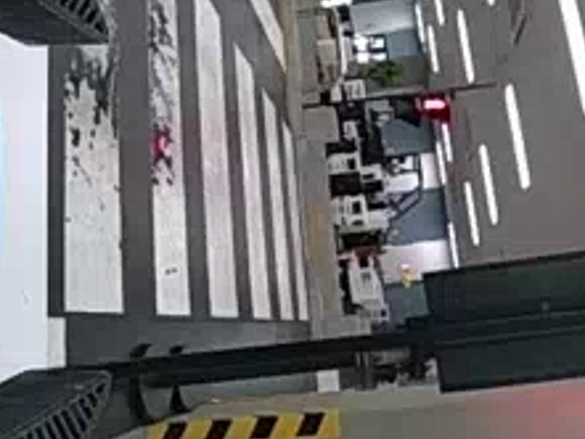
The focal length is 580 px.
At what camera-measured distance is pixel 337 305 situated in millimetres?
7003

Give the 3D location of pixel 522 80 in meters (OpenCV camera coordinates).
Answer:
(2.522, -1.524, 6.128)

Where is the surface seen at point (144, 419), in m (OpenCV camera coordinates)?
(-0.591, 0.800, 2.347)

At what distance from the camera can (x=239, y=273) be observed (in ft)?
13.034

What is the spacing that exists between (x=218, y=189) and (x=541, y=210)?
3.955m

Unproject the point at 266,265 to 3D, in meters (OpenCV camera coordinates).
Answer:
(-0.212, 0.378, 4.760)

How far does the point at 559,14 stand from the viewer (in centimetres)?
465.8

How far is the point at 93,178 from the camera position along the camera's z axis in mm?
2197

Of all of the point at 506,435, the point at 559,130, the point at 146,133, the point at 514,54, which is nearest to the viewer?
the point at 506,435

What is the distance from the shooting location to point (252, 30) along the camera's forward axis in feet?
17.384

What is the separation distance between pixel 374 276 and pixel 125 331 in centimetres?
736.5

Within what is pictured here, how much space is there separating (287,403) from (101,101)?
1.489 metres

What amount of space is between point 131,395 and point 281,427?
23.67 inches

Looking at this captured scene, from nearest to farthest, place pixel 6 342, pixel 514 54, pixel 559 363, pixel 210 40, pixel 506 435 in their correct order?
1. pixel 6 342
2. pixel 559 363
3. pixel 506 435
4. pixel 210 40
5. pixel 514 54

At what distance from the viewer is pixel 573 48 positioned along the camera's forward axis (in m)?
4.304

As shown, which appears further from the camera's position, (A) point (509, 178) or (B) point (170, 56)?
(A) point (509, 178)

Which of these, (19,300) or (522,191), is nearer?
(19,300)

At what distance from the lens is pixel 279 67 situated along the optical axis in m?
6.465

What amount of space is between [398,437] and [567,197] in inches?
147.01

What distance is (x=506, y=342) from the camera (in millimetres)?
1514

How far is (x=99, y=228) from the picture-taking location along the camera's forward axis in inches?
86.62

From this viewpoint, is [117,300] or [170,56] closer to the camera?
[117,300]

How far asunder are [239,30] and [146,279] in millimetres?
2938
